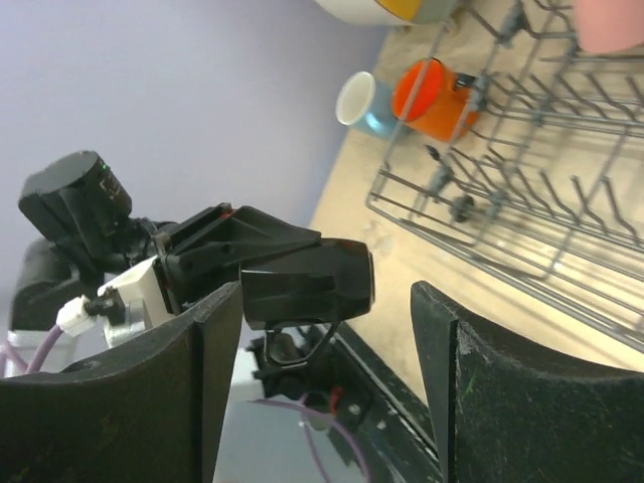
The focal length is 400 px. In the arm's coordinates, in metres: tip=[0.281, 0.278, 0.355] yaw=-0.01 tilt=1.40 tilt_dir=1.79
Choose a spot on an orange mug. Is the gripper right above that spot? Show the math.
Orange mug: pixel (441, 98)
Spot straight below the gripper: (639, 356)
Error right in the image ≈ -0.100 m
Error up in the image ≈ 0.314 m
Image right, in the arm's axes = (cos(yaw), sin(yaw)) = (cos(-0.01), sin(-0.01)) = (1.000, -0.010)
Image up, in the arm's axes = (-sin(yaw), cos(yaw)) = (0.010, 1.000)
Move = error right · image right + error up · image up = -0.100 · (1.000, -0.010) + 0.314 · (0.010, 1.000) = (-0.097, 0.315) m
New position = tip + move = (0.281, 0.278) + (-0.097, 0.315) = (0.184, 0.593) m
Length of the move = √((-0.097)² + 0.315²) = 0.330 m
Lined up (within 0.02 m)? 0.330 ≥ 0.02, so no
